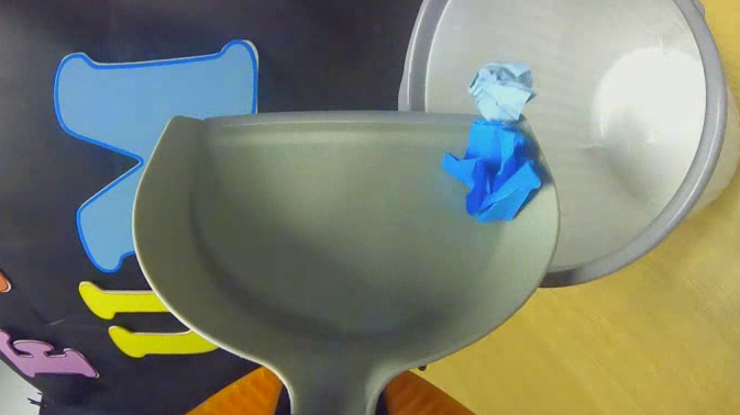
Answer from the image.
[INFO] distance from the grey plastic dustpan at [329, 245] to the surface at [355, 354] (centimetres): 6.1
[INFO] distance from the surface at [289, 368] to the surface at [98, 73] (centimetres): 47.8
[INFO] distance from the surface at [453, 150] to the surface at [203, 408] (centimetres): 17.6
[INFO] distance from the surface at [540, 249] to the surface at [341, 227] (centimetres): 9.4
